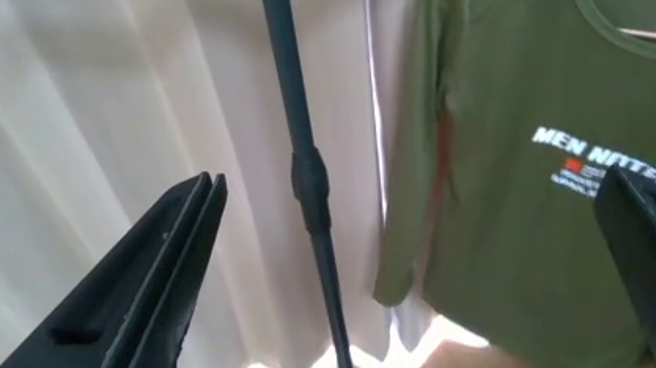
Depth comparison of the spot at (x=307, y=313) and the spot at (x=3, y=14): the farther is the spot at (x=307, y=313).
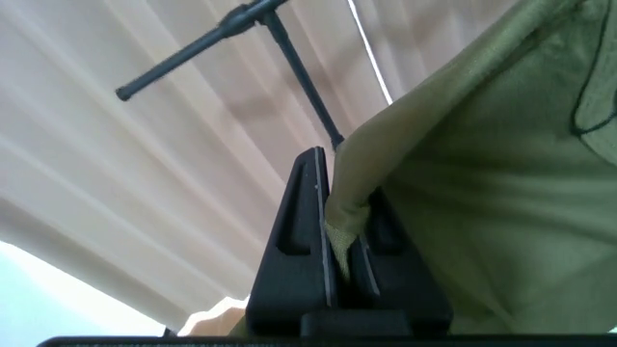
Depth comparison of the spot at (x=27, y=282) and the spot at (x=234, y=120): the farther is the spot at (x=27, y=282).
